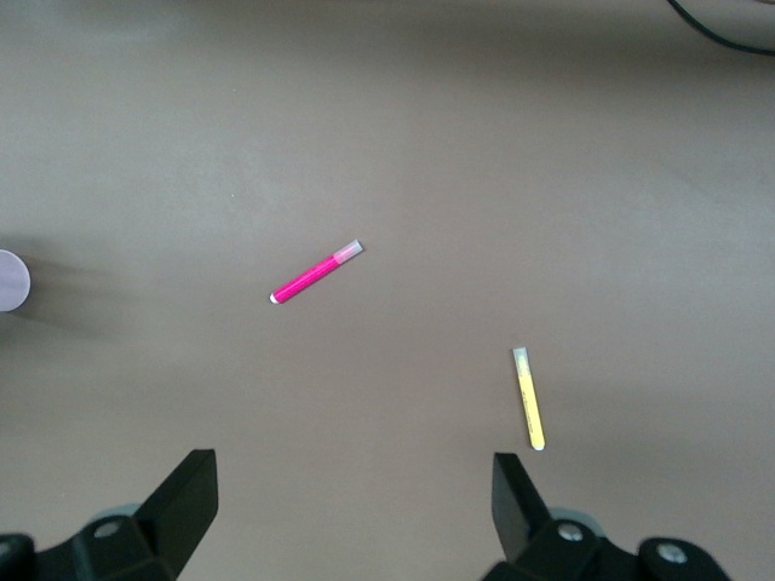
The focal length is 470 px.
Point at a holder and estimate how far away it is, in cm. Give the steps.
Pixel: (10, 282)
Endpoints: (15, 256), (15, 309)
Size in the image = 309 - 256 = 53 px
Physical size: about 7.0 cm
Distance from the camera = focal length * physical size / size in the image = 470 * 7.0 / 53 = 62.1 cm
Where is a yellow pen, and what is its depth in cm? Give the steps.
Pixel: (528, 398)
Endpoints: (519, 348), (538, 450)
Size in the image = sqrt((538 - 519)^2 + (450 - 348)^2) = 104 px
Physical size: about 13.5 cm
Distance from the camera = focal length * physical size / size in the image = 470 * 13.5 / 104 = 61.0 cm
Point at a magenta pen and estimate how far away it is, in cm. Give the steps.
Pixel: (315, 275)
Endpoints: (271, 302), (359, 244)
Size in the image = sqrt((359 - 271)^2 + (302 - 244)^2) = 105 px
Physical size: about 13.5 cm
Distance from the camera = focal length * physical size / size in the image = 470 * 13.5 / 105 = 60.4 cm
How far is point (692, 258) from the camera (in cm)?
58.2
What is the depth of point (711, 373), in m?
0.587
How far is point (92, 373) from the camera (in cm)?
62.5
